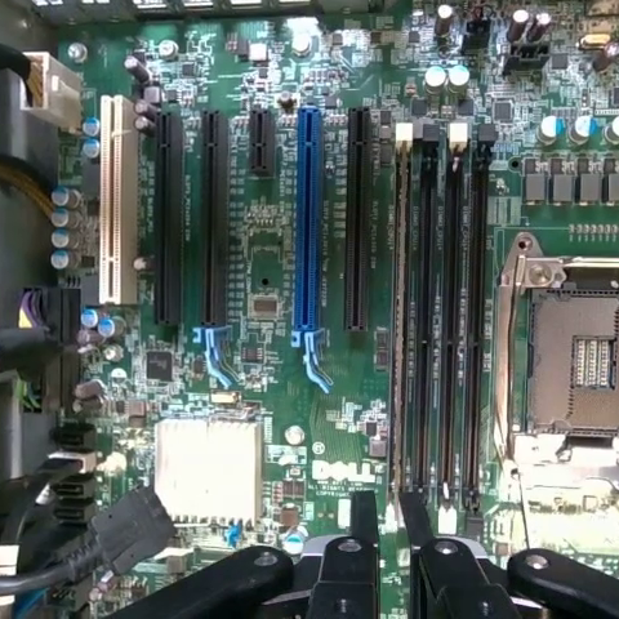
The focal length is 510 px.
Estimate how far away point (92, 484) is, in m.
0.23
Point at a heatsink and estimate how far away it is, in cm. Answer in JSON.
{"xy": [208, 461], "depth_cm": 21.2}
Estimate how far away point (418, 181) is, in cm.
20.8
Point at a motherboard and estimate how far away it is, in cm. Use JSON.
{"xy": [386, 252], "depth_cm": 21.2}
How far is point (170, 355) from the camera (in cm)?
22.4
